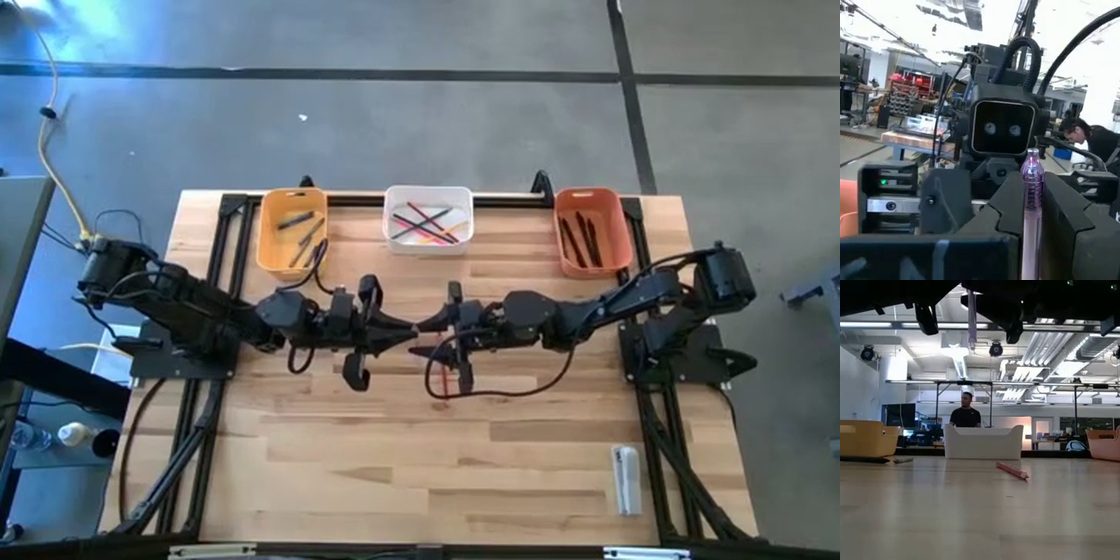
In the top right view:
the point at column 1009, row 208 or the point at column 943, row 43 nearer to camera
Reply in plain English.
=> The point at column 1009, row 208.
distance camera the point at column 1052, row 28
Reply in plain English.
=> Its depth is about 12.8 ft.
Need depth of the point at column 1079, row 209 from the camera. Reply in plain English.
=> The camera is 0.2 ft from the point at column 1079, row 209.
does the point at column 847, row 102 exceed 7.3 ft in distance from the camera
(Y/N)
=> Y.
Could you figure out which of the point at column 1044, row 219 and the point at column 852, row 115 is farther away? Reply in plain English.
=> It's the point at column 852, row 115.
